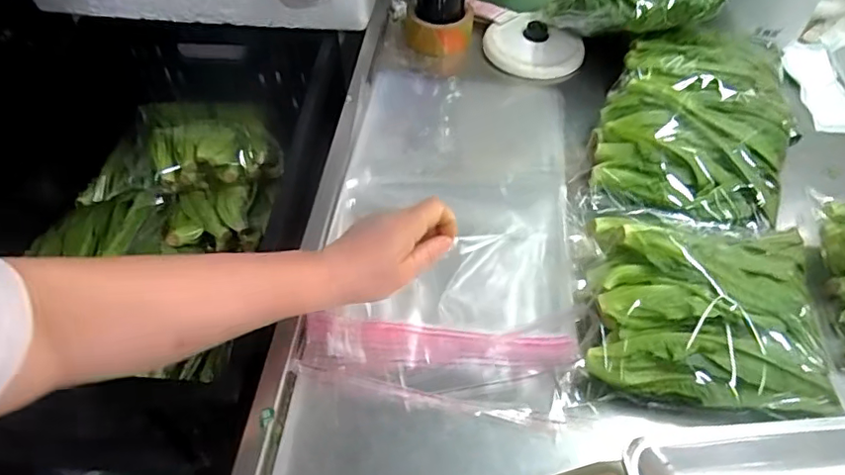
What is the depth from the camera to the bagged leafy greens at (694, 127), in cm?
66.7
